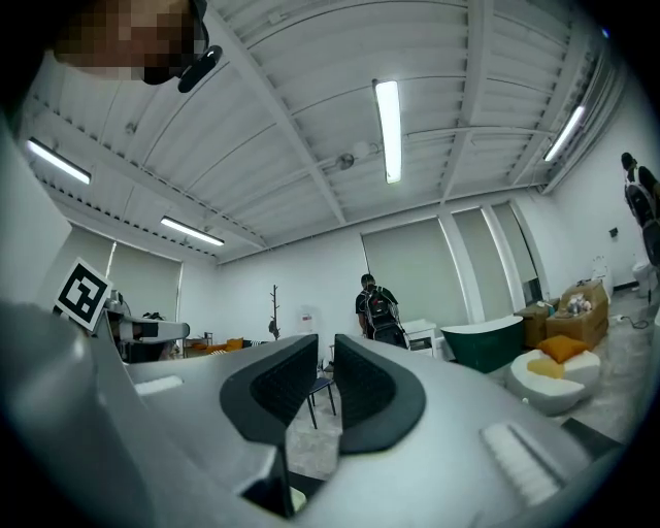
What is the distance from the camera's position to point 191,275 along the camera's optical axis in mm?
3161

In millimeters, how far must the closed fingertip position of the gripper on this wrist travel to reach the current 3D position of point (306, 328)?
2699

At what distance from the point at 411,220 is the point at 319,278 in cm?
210.1

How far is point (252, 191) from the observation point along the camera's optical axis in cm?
202.8

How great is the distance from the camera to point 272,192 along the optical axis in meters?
2.134

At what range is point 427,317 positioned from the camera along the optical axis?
2.227 m

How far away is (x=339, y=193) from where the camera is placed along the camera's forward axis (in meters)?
2.342

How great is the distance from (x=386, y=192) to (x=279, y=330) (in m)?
3.217

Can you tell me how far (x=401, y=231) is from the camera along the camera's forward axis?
2790 millimetres

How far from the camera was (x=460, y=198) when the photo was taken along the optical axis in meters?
2.444

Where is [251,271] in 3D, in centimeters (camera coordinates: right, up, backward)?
(-180.3, -31.5, -350.2)

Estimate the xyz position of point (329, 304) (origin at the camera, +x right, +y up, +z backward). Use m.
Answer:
(0.050, -0.828, -2.724)

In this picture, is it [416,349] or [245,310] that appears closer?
[416,349]

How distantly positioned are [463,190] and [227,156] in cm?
377.0

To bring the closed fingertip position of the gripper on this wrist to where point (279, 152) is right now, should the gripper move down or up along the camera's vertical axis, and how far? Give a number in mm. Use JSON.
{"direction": "up", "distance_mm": 1270}

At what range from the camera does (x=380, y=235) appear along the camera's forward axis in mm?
2900

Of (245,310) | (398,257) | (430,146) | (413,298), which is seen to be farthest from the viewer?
(245,310)

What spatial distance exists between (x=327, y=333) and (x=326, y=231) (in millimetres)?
1979

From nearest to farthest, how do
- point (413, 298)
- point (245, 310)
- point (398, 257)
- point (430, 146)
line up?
point (430, 146)
point (413, 298)
point (398, 257)
point (245, 310)

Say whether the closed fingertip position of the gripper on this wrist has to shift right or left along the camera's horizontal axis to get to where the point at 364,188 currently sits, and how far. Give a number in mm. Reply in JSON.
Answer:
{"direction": "right", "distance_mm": 600}

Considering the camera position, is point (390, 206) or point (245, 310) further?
point (245, 310)

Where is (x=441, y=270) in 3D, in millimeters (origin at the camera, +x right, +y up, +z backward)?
(2007, -212, -2354)

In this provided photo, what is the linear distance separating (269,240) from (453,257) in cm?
368.3

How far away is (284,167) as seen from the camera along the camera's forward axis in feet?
5.764

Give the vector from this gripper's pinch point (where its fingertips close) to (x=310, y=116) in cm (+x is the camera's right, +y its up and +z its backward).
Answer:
(-14.6, 144.7, -109.8)

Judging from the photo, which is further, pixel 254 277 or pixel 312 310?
pixel 254 277

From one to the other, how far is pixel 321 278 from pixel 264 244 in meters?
1.508
